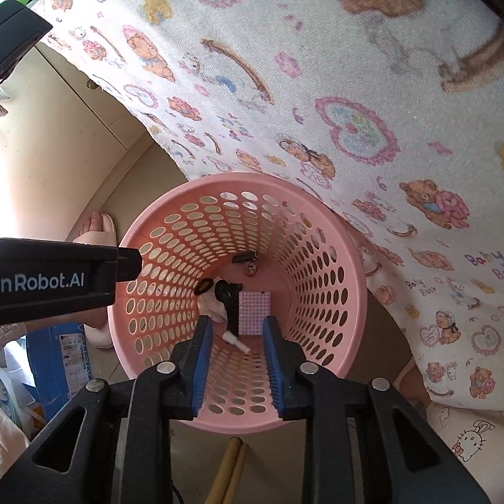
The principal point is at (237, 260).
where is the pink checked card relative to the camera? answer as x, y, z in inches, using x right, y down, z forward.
(1.1, 3.3, 15.0)

